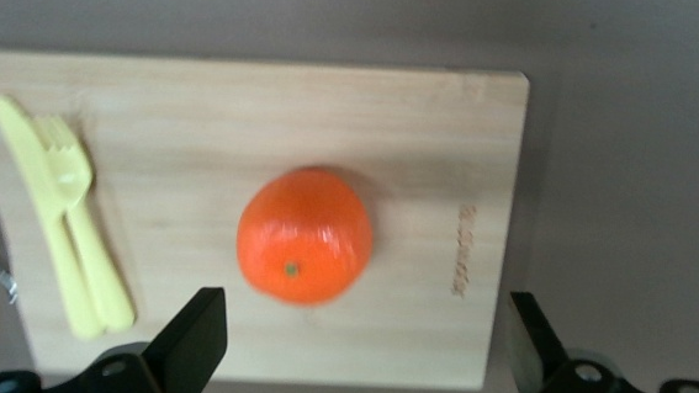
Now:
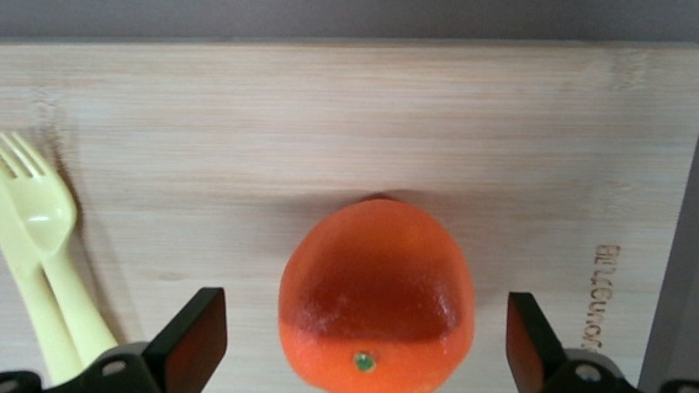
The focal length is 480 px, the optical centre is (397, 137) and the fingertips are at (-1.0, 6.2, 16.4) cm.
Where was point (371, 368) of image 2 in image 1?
[296, 276]
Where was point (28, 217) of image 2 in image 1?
[58, 176]
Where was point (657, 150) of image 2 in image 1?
[496, 143]
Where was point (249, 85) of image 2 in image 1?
[221, 89]
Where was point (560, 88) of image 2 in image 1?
[429, 99]
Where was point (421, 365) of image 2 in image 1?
[328, 275]
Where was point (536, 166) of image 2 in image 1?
[416, 150]
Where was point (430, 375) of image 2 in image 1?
[335, 282]
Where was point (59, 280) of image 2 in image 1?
[77, 224]
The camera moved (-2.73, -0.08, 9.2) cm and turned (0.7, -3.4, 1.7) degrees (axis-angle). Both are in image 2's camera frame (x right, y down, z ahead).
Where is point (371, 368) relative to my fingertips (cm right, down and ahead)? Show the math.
Match in image 1: (296, 276)
Lens distortion: small
Corrected for the turn = (296, 276) rotated by (-0.7, 3.4, -1.7) degrees = (329, 283)
Shift in y = 283 − 368 = -85 px
Pixels from centre = 283 − 137 = 146 px
Depth = (focal length × move down − pixels from centre × move ahead) / shift = (480 × (-0.08) − 146 × 9.2) / (-85) = (-38.4 − 1343.2) / (-85) = -1381.6 / (-85) = 16.3 cm
Right of the camera = (x − centre x) × depth / focal length = (371 − 397) × 16.3 / 480 = -0.9 cm
Down from the camera = (y − centre y) × depth / focal length = (368 − 137) × 16.3 / 480 = 7.8 cm
Offset = (right, down, depth) − fingertips = (-0.9, 7.8, 16.3) − (-1.0, 6.2, 16.4) = (0.1, 1.6, -0.1) cm
Between the fingers? maybe
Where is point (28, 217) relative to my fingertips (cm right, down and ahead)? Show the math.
Match in image 1: (58, 176)
Lens distortion: small
Corrected for the turn = (58, 176) rotated by (-0.7, 3.4, -1.7) degrees = (100, 190)
Shift in x = 100 − 28 = 72 px
Pixels from centre = 100 − 397 = -297 px
Depth = (focal length × move right − pixels from centre × move ahead) / shift = (480 × (-2.73) − (-297) × 9.2) / 72 = (-1310.4 − (-2732.4)) / 72 = 1422 / 72 = 19.8 cm
Right of the camera ≈ -15.4 cm
Down from the camera ≈ 3.3 cm
Offset = (right, down, depth) − fingertips = (-15.4, 3.3, 19.8) − (-1.0, 6.2, 16.4) = (-14.4, -2.9, 3.4) cm
Between the fingers? no
